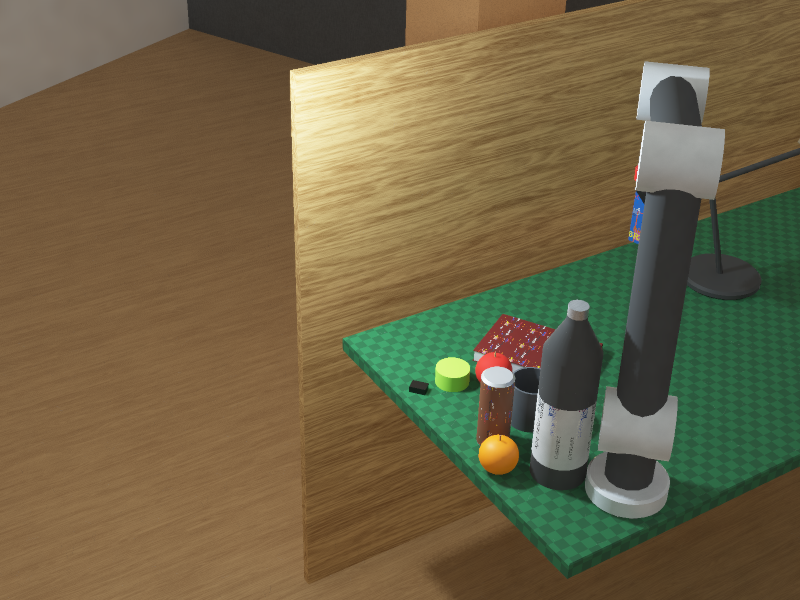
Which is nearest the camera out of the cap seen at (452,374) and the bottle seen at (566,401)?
The bottle
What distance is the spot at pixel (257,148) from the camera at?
449 centimetres
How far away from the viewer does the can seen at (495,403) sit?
184 centimetres
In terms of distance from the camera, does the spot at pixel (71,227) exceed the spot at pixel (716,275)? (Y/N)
Y
